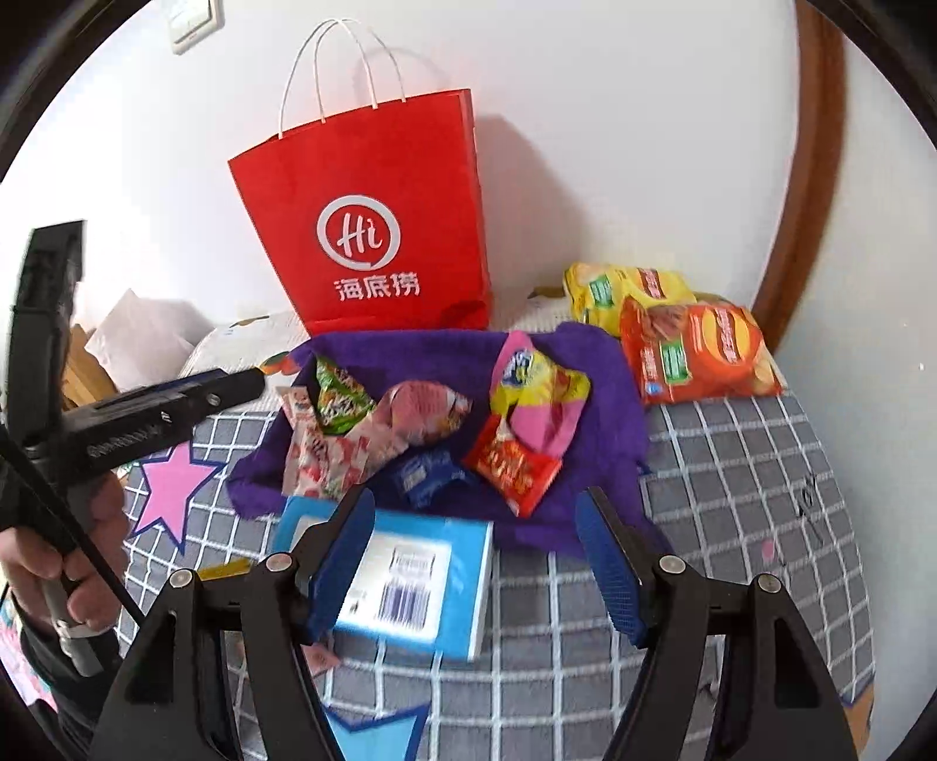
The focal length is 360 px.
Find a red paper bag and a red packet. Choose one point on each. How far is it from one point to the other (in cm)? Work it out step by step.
Red paper bag: at (362, 204), depth ~ 27.8 cm
Red packet: at (519, 471), depth ~ 27.3 cm
Difference in the image plane ~ 26.7 cm
Depth difference = 27.8 - 27.3 = 0.5 cm
Straight-line distance = sqrt(difference in the image plane**2 + depth difference**2) = sqrt(26.7**2 + 0.5**2) = 26.7 cm
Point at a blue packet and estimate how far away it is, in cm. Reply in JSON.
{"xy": [424, 474], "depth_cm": 28.8}
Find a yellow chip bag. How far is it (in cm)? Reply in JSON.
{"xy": [597, 289], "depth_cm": 37.9}
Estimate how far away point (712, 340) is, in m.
0.31
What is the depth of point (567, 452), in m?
0.31
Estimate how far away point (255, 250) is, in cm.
42.7
